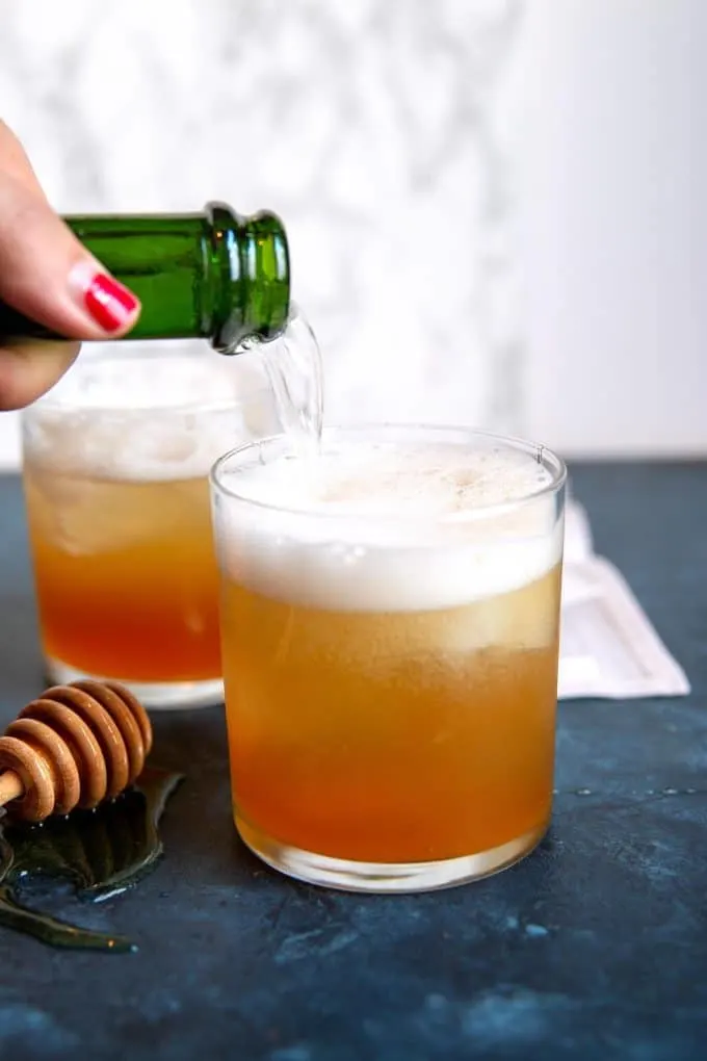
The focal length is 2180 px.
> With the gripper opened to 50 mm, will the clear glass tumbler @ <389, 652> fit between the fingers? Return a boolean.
false
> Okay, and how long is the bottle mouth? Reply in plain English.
From one end to the other, the bottle mouth is roughly 29 mm.
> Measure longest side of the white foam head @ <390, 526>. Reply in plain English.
Lengthwise, the white foam head @ <390, 526> comes in at around 76 mm.
